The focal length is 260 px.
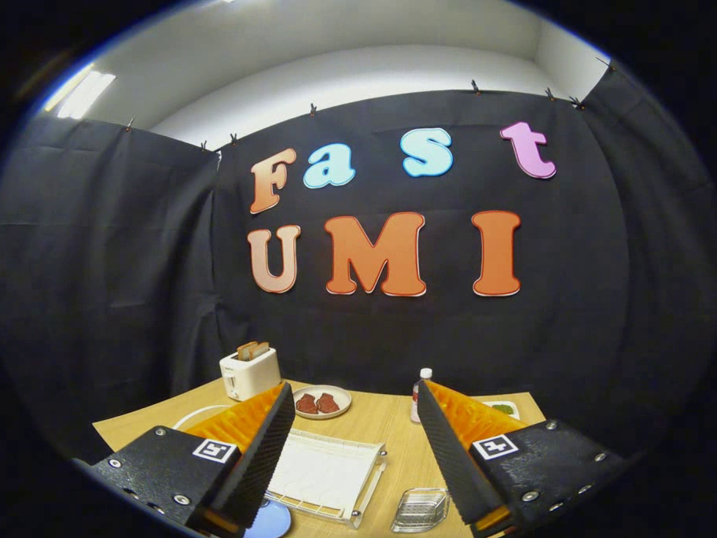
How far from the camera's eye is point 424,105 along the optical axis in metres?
0.77

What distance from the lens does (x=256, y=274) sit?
100.5 centimetres

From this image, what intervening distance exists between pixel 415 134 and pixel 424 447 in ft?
3.51

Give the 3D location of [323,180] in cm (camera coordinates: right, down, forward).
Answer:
(-12.9, -38.2, 91.0)

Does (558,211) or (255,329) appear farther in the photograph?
(255,329)

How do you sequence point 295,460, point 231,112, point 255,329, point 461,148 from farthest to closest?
point 231,112
point 255,329
point 461,148
point 295,460

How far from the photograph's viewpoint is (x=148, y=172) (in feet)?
2.61

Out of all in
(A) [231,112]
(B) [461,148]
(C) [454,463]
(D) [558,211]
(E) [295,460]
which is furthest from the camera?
(A) [231,112]

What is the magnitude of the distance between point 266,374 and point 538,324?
2.833 feet

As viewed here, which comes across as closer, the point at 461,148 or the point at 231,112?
the point at 461,148

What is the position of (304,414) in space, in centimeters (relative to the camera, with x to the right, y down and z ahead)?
(-14.3, 44.2, 57.4)

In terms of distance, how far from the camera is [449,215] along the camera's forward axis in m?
0.74

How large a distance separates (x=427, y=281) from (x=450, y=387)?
15.85 inches

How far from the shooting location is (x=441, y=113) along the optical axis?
751mm

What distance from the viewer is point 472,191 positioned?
28.18 inches

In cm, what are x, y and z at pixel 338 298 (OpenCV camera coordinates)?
(-6.8, 11.4, 86.6)

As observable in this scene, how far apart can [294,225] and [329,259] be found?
0.22 metres

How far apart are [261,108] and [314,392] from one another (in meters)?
1.56

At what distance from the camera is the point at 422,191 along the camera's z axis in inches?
30.46

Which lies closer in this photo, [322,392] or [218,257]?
[322,392]

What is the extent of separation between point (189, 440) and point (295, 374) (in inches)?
38.39

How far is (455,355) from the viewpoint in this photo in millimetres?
712

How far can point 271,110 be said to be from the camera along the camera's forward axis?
41.67 inches
